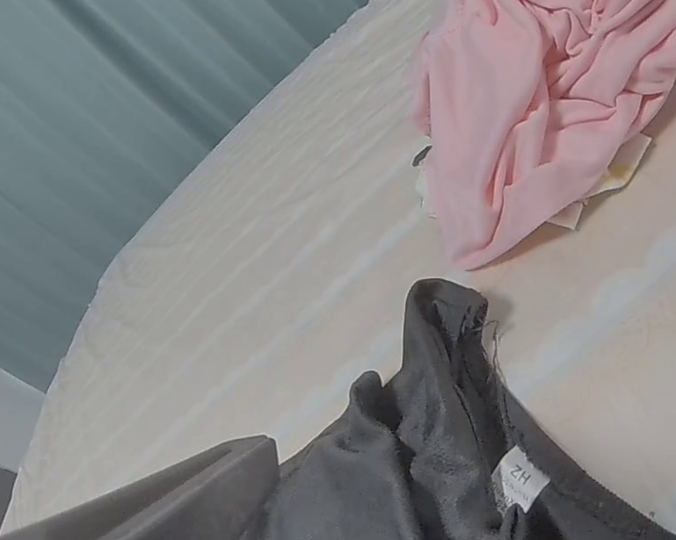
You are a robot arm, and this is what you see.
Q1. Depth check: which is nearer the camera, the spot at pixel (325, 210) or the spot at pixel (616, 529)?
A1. the spot at pixel (616, 529)

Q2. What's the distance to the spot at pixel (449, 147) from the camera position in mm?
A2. ~218 mm

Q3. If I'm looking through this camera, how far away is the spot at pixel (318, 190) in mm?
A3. ~457 mm

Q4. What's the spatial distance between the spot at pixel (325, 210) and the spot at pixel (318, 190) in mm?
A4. ~48 mm

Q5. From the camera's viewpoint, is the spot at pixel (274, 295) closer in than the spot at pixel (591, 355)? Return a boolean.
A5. false

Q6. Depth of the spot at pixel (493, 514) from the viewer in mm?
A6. ~141 mm

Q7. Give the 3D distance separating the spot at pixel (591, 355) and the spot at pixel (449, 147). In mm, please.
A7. ~122 mm

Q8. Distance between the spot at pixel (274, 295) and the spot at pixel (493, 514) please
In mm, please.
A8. ~282 mm

